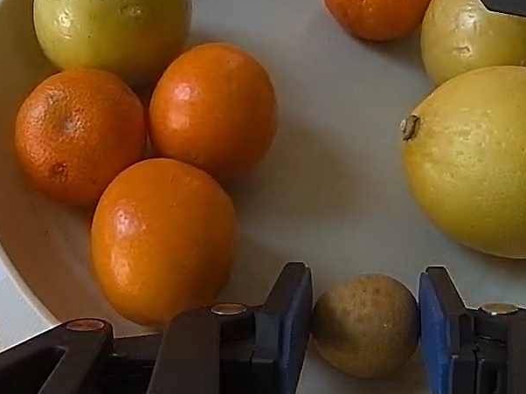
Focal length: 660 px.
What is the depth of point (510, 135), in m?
0.164
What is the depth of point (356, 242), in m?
0.187
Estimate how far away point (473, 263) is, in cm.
19.1
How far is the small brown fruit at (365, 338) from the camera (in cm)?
14.6
